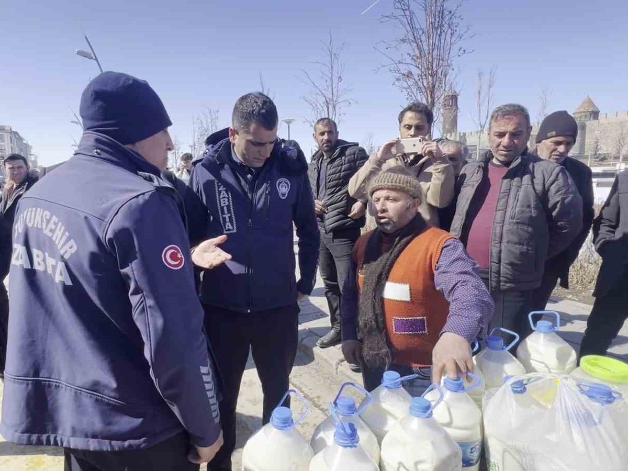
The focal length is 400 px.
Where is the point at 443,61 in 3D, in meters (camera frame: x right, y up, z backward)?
(2.21, 3.01, -7.22)

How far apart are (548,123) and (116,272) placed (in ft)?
11.3

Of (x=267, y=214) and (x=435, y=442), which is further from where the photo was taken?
(x=267, y=214)

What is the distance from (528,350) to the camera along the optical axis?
154 cm

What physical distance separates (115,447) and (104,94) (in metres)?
1.10

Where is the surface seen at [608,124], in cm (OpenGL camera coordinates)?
(3238, 1227, -4795)

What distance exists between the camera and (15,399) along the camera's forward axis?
3.95 ft

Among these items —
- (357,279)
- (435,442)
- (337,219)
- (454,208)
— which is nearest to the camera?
(435,442)

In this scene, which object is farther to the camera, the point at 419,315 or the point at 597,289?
the point at 597,289

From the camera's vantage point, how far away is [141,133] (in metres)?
1.33

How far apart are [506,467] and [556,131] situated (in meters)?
2.90

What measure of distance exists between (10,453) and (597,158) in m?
44.0

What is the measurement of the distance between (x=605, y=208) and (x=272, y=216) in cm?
269

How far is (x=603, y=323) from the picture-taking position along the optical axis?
3230 mm

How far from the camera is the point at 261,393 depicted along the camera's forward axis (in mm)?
3461

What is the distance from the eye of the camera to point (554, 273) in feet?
10.8

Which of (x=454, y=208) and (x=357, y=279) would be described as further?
(x=454, y=208)

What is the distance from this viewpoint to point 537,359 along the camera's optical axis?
1.51m

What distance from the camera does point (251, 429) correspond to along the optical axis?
9.75 ft

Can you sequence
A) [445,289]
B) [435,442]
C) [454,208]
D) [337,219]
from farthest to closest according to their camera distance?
[337,219]
[454,208]
[445,289]
[435,442]

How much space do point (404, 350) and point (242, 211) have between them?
109cm

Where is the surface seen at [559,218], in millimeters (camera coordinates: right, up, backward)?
(1522, 107, -2681)

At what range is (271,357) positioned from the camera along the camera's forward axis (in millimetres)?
2317
